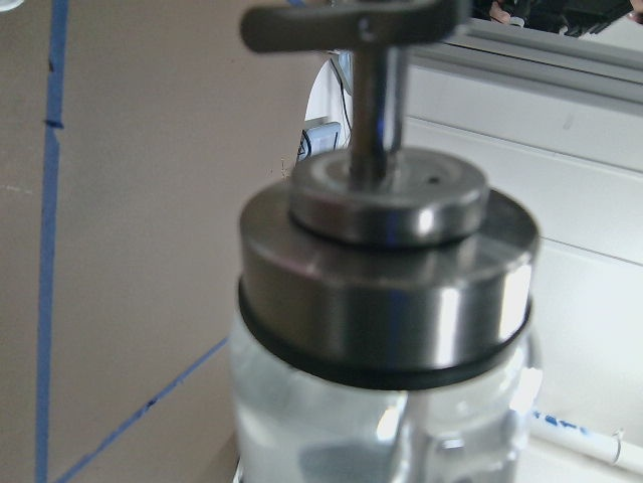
Q: Find which of the point at (x=180, y=146) and the point at (x=35, y=398) lies farther from the camera.
A: the point at (x=180, y=146)
Q: Does the point at (x=194, y=331) fall at a range of less than 8.5 inches from the camera?
A: no
Q: In this picture, how far from the camera is the point at (x=31, y=274)?
A: 10.1 inches
Q: How much distance separates the camera from the point at (x=197, y=276)?
A: 17.0 inches
Q: Guess how far the point at (x=268, y=425) is from the lens.
A: 10.0 inches
